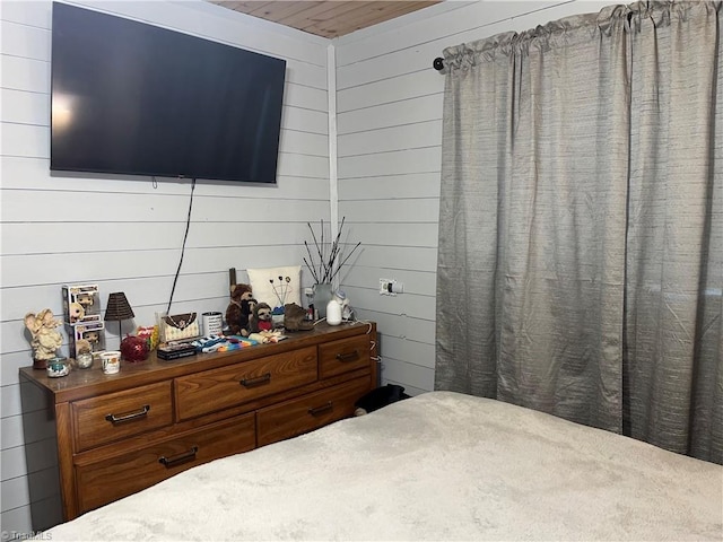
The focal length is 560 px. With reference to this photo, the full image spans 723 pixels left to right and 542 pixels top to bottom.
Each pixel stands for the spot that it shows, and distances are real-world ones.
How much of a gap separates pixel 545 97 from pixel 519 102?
0.40 feet

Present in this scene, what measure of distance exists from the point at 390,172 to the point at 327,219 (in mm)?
550

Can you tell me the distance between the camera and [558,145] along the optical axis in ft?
8.06

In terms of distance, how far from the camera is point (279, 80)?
3068 millimetres

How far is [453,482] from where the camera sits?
4.83ft

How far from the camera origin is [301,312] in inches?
116

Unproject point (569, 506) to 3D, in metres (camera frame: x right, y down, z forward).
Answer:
(0.50, 0.57, 1.36)

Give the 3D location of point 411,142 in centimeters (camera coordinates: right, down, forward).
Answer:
(28, -72, 316)

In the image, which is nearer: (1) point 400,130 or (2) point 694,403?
(2) point 694,403

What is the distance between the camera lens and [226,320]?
2926mm

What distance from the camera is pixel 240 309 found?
2.91 m

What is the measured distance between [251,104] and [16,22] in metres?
1.07

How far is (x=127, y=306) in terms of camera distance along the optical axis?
99.4 inches

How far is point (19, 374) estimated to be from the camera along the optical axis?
7.61 ft

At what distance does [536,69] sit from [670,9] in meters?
0.55

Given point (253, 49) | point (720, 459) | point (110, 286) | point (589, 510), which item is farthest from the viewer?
point (253, 49)

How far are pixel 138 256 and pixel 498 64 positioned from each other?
1941 mm

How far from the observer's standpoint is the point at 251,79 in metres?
2.93

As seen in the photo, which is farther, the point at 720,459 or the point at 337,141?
the point at 337,141

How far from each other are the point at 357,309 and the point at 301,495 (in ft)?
7.14

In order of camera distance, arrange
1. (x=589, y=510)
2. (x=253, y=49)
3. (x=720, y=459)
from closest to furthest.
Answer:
(x=589, y=510) < (x=720, y=459) < (x=253, y=49)

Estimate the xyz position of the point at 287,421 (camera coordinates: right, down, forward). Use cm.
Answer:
(-36, 74, 277)

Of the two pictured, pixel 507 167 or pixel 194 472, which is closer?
pixel 194 472
